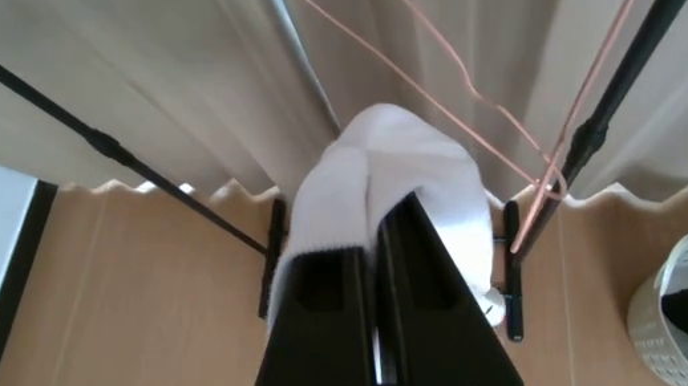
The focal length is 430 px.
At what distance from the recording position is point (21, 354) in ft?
5.082

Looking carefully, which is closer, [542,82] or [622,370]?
[542,82]

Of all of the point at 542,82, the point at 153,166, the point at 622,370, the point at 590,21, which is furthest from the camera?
the point at 153,166

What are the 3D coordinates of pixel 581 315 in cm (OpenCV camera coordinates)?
(65.1, 33.7, 120.3)

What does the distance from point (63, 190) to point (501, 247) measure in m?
1.778

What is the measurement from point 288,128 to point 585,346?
978mm

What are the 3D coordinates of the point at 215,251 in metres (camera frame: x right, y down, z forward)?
(-0.460, 0.211, 1.538)

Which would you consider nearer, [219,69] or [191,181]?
[219,69]

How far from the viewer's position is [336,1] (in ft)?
2.176

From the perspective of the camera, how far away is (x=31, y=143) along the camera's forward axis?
1345mm

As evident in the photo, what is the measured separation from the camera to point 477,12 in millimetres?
700

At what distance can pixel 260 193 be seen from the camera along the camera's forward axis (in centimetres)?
153.9

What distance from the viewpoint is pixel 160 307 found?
1.498 meters

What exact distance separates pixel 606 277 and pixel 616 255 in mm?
74

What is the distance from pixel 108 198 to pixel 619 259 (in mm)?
1833

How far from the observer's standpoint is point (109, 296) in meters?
1.561

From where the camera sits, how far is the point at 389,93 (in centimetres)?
92.9

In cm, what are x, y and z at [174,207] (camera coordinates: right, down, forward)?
(-65.7, 5.8, 165.5)

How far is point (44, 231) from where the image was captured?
1756mm

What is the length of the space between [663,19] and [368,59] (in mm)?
519

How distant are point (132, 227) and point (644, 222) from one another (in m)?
1.740

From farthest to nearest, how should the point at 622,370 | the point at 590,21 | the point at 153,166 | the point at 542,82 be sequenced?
the point at 153,166 → the point at 622,370 → the point at 542,82 → the point at 590,21

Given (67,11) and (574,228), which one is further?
(574,228)
